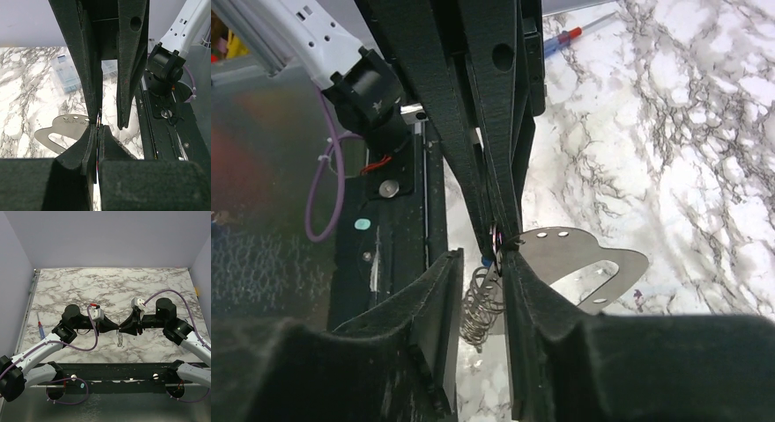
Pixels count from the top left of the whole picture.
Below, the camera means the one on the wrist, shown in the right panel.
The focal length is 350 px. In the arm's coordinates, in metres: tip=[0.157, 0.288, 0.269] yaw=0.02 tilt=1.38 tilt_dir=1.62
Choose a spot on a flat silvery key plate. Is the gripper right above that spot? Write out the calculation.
Flat silvery key plate: pixel (581, 259)
Where the gripper would land: (481, 258)
Offset right in the image ≈ 0.045 m
Offset up in the image ≈ 0.012 m
Image right, in the arm's axes = (cos(yaw), sin(yaw)) = (cos(0.02), sin(0.02)) = (1.000, 0.020)
Image up, in the arm's axes = (-sin(yaw), cos(yaw)) = (-0.020, 1.000)
Move = offset right × image right + offset up × image up = 0.045 × (1.000, 0.020) + 0.012 × (-0.020, 1.000) = (0.045, 0.013) m
New position = tip + move = (0.157, 0.288) + (0.045, 0.013) = (0.202, 0.301) m
Distance to move = √(0.045² + 0.013²) = 0.047 m
Lined up (within 0.02 m)? 0.047 ≥ 0.02, so no
